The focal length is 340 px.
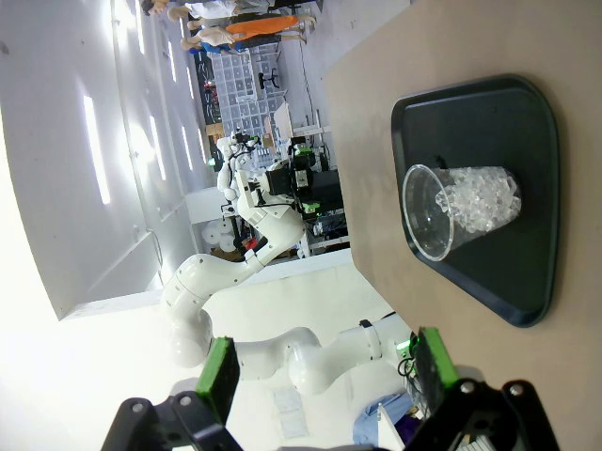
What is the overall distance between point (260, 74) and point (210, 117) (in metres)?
1.492

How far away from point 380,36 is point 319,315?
67.75 inches

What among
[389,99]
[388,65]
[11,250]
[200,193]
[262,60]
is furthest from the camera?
[262,60]

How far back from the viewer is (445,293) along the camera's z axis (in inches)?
19.76

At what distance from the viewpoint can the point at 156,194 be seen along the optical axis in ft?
14.765

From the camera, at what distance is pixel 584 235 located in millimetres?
218

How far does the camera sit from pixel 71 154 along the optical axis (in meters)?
2.486

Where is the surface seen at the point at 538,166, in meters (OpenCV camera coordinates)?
(0.223, -0.065, 0.258)

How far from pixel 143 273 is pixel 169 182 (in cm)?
203.3

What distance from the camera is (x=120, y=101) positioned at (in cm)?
361.6

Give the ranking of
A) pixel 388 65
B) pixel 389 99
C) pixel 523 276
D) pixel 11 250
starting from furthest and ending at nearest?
pixel 11 250 → pixel 389 99 → pixel 388 65 → pixel 523 276

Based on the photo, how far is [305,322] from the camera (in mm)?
2003

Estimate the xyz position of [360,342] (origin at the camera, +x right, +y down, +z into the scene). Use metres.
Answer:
(0.162, 0.291, 0.880)

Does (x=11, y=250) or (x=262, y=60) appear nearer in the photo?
(x=11, y=250)

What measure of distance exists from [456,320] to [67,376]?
2709mm

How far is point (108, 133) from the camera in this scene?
10.631ft

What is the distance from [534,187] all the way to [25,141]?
111.42 inches

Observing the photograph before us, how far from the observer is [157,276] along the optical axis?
4.030m

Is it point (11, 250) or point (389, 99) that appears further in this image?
point (11, 250)

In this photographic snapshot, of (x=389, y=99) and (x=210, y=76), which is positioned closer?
(x=389, y=99)

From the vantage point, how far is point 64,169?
234.6 centimetres

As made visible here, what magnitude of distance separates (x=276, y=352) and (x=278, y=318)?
1.117m

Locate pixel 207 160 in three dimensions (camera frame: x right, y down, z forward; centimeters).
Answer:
(-209.0, -169.1, 716.0)
